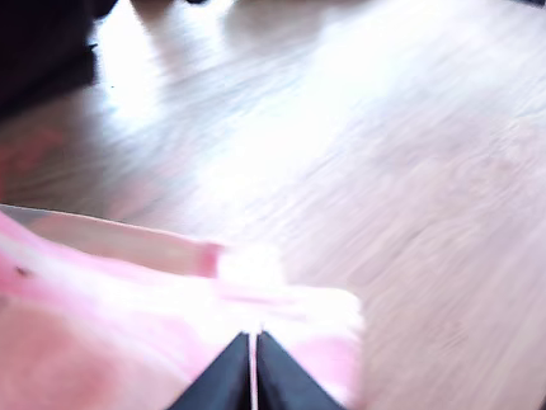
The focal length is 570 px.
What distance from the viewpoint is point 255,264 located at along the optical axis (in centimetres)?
30.6

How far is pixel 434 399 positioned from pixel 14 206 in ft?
0.822

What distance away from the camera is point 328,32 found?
60.8cm

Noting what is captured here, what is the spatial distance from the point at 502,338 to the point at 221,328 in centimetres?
13.6

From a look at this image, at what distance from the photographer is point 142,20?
0.603 meters

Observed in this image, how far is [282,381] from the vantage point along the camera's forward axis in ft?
0.341

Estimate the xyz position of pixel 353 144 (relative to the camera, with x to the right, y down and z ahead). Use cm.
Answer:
(5.8, -4.4, 42.4)

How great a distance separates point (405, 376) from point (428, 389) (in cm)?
1.1

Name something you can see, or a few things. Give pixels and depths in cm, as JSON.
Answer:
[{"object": "tea towel", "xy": [47, 347], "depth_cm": 21.5}]

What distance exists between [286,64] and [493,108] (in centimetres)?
18.0

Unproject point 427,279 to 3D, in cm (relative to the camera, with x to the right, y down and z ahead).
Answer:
(8.2, 4.0, 31.3)

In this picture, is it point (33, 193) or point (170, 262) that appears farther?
point (33, 193)

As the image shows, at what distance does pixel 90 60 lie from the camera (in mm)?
255

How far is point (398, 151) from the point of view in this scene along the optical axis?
0.418 m

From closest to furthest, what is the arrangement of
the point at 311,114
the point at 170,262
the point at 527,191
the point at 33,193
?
the point at 170,262, the point at 33,193, the point at 527,191, the point at 311,114

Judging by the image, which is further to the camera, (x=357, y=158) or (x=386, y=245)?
(x=357, y=158)

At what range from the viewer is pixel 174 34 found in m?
0.574

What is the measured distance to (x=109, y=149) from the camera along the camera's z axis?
1.281ft
